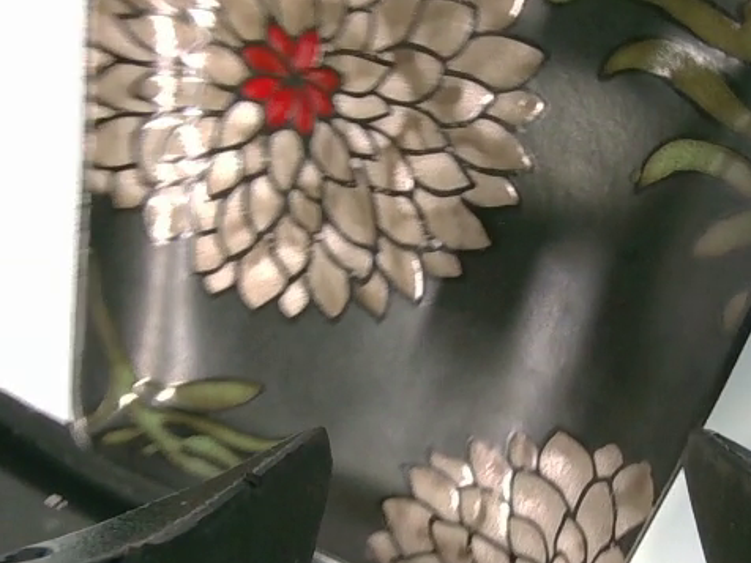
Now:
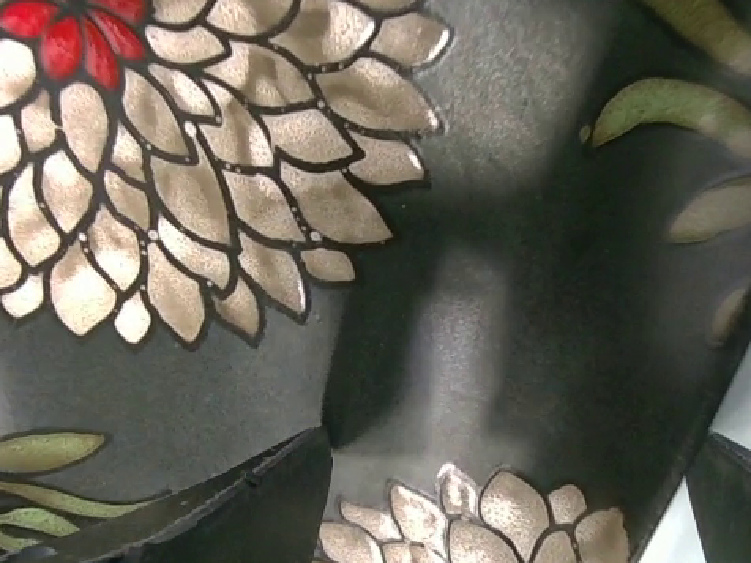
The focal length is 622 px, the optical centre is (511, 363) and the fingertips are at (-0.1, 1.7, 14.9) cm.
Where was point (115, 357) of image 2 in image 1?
[277, 326]
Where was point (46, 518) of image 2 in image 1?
[211, 445]
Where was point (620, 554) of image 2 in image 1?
[647, 498]
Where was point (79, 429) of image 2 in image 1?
[244, 379]
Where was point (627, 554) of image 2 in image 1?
[652, 498]
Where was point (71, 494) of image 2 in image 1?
[231, 428]
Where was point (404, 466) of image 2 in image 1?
[482, 424]
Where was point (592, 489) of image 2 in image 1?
[628, 447]
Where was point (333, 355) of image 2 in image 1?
[437, 332]
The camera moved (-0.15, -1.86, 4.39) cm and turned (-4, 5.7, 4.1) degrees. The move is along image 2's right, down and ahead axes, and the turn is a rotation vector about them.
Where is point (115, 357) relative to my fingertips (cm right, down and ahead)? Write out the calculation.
Same point in image 1: (277, 326)
Lens distortion: small
With the camera's turn undone = (277, 326) rotated by (4, -5.7, -4.1) degrees = (198, 300)
Disparity in x = 198 - 115 = 83 px
Pixels from centre = 198 - 511 = -313 px
Depth = (focal length × move right - pixels from centre × move ahead) / disparity = (622 × (-0.15) - (-313) × 4.39) / 83 = (-93.3 - (-1374.07)) / 83 = 1280.77 / 83 = 15.4 cm
Right of the camera = (x - centre x) × depth / focal length = (115 - 511) × 15.4 / 622 = -9.8 cm
Down from the camera = (y - centre y) × depth / focal length = (357 - 363) × 15.4 / 622 = -0.1 cm
Offset = (right, down, depth) - fingertips = (-9.8, -0.1, 15.4) - (-0.1, 1.7, 14.9) = (-9.7, -1.8, 0.5) cm
Would closing now pinch that exact spot? no
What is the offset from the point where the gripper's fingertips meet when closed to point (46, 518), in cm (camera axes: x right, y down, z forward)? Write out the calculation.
Same point in image 1: (211, 445)
Lens distortion: small
With the camera's turn undone = (211, 445) rotated by (4, -5.7, -4.1) degrees = (139, 429)
Disparity in x = 139 - 46 = 93 px
Pixels from centre = 139 - 511 = -372 px
Depth = (focal length × move right - pixels from centre × move ahead) / disparity = (622 × (-0.15) - (-372) × 4.39) / 93 = (-93.3 - (-1633.08)) / 93 = 1539.78 / 93 = 16.6 cm
Right of the camera ≈ -12.6 cm
Down from the camera ≈ 4.2 cm
Offset = (right, down, depth) - fingertips = (-12.6, 4.2, 16.6) - (-0.1, 1.7, 14.9) = (-12.5, 2.5, 1.7) cm
Would closing now pinch that exact spot? no
